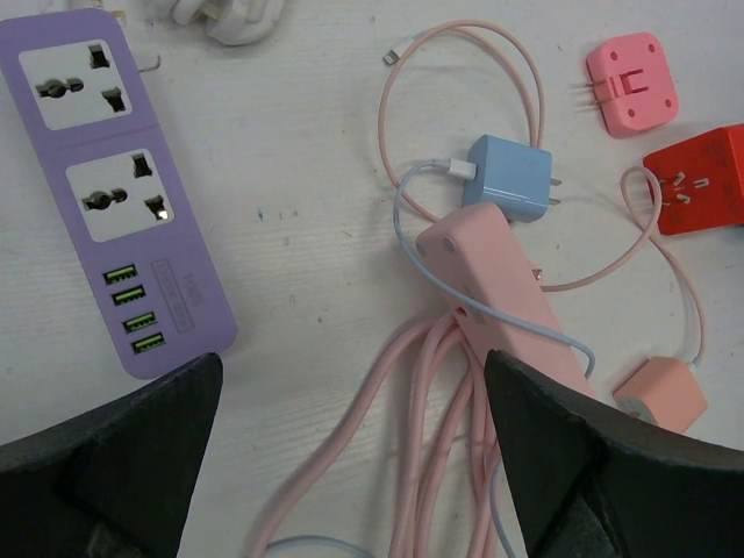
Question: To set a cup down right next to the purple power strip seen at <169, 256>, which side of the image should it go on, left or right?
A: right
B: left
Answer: B

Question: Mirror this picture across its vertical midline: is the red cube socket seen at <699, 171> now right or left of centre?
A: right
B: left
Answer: B

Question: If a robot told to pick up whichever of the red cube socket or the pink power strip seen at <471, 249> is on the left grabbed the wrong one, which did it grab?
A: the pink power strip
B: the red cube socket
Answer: B

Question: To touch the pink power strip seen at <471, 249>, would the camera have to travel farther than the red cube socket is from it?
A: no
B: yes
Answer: A

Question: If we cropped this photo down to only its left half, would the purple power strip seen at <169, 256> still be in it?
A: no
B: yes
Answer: B

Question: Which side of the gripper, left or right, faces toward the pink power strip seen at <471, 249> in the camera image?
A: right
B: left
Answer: A

